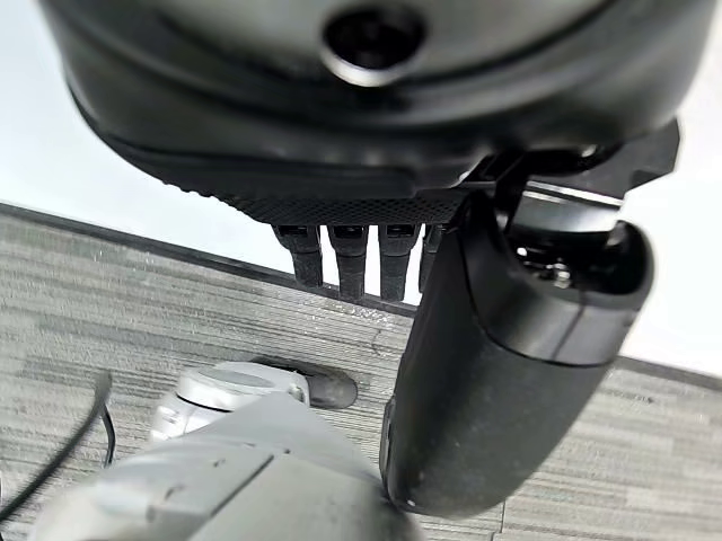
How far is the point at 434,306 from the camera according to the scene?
6.8 cm

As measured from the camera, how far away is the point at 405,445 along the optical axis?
0.083 m

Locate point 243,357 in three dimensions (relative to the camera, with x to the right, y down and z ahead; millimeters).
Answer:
(-216, 120, 554)

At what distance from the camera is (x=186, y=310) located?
0.558 m

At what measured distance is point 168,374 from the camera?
53.3 cm

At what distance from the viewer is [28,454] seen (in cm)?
48.9

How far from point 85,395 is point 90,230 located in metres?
0.256

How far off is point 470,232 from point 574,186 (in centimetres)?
1.8

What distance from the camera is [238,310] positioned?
0.566 meters

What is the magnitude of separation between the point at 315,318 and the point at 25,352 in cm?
43.3

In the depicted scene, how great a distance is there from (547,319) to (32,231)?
75.7 cm

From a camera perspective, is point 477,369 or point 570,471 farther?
point 570,471

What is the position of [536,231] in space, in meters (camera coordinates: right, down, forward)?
(0.028, -0.009, 0.061)

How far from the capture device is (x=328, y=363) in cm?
57.6

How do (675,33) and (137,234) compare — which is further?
(137,234)

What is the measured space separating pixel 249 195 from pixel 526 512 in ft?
2.350

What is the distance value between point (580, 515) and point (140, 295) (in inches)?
32.85

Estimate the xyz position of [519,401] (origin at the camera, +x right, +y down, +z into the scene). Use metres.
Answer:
(0.025, 0.021, 0.062)

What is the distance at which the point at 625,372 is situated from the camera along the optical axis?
0.642 m

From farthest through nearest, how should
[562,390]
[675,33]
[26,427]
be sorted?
1. [26,427]
2. [562,390]
3. [675,33]

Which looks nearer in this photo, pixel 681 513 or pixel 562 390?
pixel 562 390

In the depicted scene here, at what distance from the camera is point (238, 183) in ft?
0.199

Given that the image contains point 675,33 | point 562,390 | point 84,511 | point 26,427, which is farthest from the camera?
point 26,427
